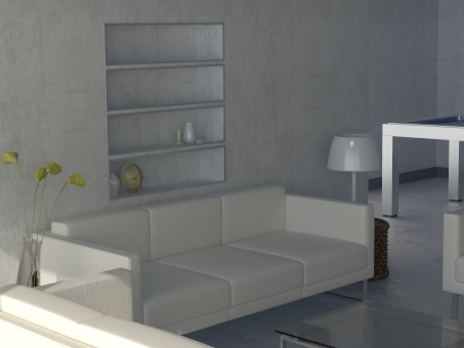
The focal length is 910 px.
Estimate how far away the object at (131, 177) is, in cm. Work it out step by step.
Edges: (131, 162), (131, 193)
Physical span ≈ 18.2 cm
Span in pixels = 193 − 162 = 31 px
Depth = focal length × physical span / span in pixels = 910 × 18.2 / 31 = 534.3 cm
